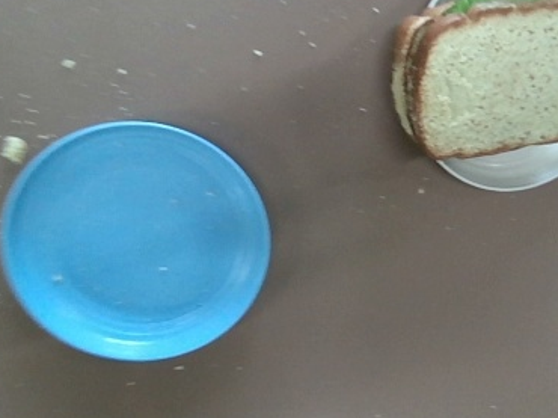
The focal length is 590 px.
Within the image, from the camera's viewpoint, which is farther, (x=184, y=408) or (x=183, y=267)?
(x=184, y=408)

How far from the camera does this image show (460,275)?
540 millimetres

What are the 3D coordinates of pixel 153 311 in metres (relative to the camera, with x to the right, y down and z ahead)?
(-0.105, 0.087, 0.499)

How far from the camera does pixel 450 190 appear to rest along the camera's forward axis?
51.3cm

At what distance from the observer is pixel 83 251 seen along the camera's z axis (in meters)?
0.474

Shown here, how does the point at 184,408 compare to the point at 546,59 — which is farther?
the point at 184,408

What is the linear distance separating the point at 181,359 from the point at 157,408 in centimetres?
5.4

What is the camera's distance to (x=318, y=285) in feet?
1.711

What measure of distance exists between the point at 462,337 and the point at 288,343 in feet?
0.570

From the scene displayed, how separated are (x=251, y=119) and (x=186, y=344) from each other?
194 mm

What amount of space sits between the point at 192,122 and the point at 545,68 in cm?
26.9

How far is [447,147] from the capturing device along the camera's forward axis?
430mm

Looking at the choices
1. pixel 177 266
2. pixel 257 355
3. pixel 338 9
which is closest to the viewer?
pixel 338 9

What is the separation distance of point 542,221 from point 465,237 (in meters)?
0.079

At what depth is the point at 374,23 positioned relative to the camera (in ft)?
1.508

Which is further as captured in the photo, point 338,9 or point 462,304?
point 462,304

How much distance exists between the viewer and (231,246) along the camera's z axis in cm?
48.6

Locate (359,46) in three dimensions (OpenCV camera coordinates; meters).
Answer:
(0.064, -0.129, 0.463)

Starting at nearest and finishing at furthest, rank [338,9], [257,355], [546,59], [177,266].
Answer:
[546,59] → [338,9] → [177,266] → [257,355]

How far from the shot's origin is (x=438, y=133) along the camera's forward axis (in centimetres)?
42.1

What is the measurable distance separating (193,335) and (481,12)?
13.22 inches

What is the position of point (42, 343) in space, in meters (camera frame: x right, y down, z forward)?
(-0.196, 0.113, 0.499)

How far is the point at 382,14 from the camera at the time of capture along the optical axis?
0.458 metres
